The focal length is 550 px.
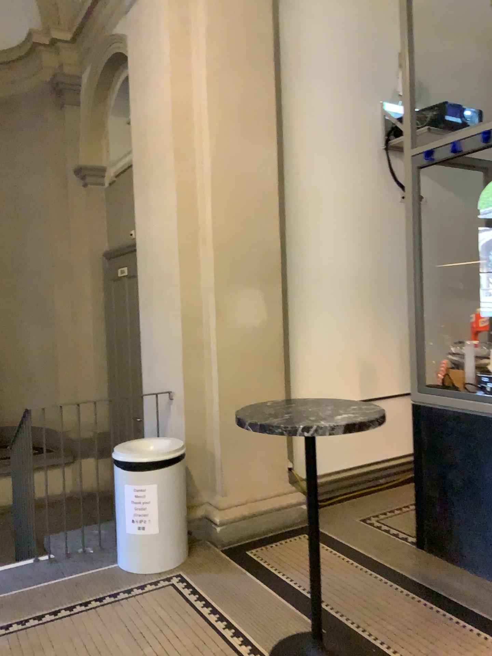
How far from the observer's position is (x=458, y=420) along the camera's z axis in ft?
10.4

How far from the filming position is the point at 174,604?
2.90 m

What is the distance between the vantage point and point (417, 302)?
3432 millimetres

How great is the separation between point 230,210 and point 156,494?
75.3 inches

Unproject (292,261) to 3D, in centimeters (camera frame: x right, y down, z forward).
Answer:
(38, -47, 435)

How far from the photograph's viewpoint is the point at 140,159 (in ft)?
14.2

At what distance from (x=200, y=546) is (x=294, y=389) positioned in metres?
1.41

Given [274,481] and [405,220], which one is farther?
[405,220]

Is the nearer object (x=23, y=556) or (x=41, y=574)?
(x=41, y=574)

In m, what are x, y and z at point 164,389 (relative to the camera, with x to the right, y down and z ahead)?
(-0.60, 0.51, 4.04)

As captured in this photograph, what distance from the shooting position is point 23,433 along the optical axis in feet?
12.2

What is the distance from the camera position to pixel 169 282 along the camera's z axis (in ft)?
12.6

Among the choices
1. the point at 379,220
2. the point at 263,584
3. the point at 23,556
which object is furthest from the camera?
the point at 379,220

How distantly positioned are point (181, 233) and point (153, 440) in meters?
1.42

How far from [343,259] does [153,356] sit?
5.86 ft

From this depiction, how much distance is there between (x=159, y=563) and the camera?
3.30 meters

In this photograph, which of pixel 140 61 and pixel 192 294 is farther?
pixel 140 61

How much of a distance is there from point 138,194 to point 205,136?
0.93 metres

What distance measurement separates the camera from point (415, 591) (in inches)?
116

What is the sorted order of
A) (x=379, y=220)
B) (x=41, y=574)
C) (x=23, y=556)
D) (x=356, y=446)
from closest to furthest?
(x=41, y=574)
(x=23, y=556)
(x=356, y=446)
(x=379, y=220)

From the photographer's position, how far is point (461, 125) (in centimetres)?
318

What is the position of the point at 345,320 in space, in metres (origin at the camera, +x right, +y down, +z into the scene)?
(0.86, 0.00, 4.66)

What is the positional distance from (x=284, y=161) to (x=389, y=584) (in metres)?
3.04
